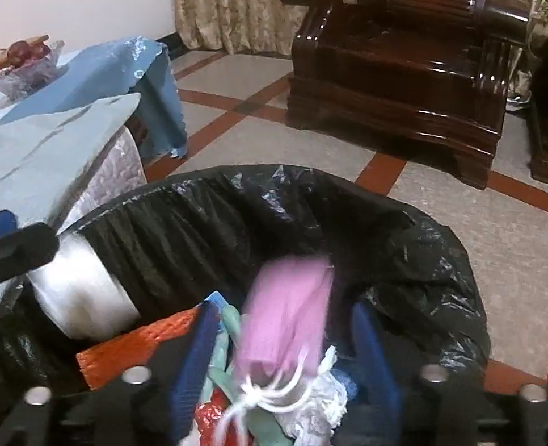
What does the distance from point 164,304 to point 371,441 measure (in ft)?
0.735

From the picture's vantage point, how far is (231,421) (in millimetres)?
221

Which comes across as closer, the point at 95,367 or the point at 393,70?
the point at 95,367

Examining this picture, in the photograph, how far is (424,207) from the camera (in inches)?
38.76

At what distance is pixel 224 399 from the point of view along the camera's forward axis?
0.236 meters

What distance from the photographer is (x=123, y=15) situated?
6.336 feet

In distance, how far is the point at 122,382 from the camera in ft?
0.256

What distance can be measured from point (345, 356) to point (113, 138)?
398mm

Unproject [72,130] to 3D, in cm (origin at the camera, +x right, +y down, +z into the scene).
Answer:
(-32.1, -14.5, 47.4)

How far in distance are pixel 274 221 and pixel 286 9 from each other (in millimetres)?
2063

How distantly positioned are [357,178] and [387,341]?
3.469ft

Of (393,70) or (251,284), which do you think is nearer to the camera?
(251,284)

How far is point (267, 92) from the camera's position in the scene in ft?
5.439

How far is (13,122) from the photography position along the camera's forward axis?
0.570m

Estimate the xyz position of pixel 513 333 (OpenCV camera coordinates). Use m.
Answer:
(0.567, 0.265, 0.656)

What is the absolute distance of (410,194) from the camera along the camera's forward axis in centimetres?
103.1

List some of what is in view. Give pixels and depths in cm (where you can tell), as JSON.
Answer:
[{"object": "dark wooden armchair", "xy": [409, 24], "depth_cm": 130.4}, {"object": "pink face mask", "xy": [284, 319]}, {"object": "black bag", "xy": [284, 200], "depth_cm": 28.4}, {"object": "light blue cloth", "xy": [0, 166], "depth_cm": 44.4}]

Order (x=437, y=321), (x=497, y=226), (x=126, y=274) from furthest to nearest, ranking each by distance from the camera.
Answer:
1. (x=497, y=226)
2. (x=126, y=274)
3. (x=437, y=321)
